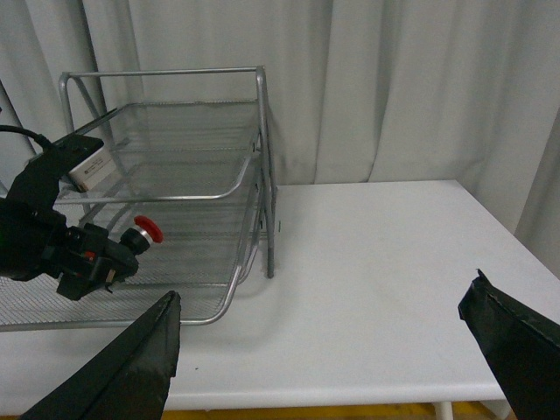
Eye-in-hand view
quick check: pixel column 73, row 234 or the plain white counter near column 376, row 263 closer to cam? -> It looks like pixel column 73, row 234 is nearer.
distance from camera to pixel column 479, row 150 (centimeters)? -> Roughly 68.7 centimeters.
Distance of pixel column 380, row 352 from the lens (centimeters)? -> Somewhere near 38.6 centimeters.
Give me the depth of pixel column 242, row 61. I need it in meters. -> Maybe 0.596 meters.
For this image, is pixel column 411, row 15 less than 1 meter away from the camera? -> Yes.
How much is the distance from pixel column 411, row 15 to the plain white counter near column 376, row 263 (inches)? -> Best guess: 15.6 inches.
